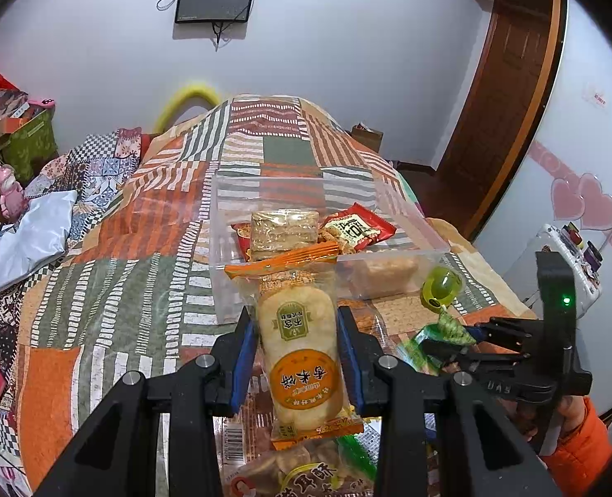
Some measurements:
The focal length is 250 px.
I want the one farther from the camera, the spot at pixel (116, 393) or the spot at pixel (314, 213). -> spot at pixel (314, 213)
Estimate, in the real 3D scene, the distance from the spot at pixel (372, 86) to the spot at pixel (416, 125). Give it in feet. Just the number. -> 2.0
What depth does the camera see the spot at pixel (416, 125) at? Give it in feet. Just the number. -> 6.0
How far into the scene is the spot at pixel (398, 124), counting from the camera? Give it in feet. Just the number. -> 5.9
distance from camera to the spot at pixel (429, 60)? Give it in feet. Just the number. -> 4.5
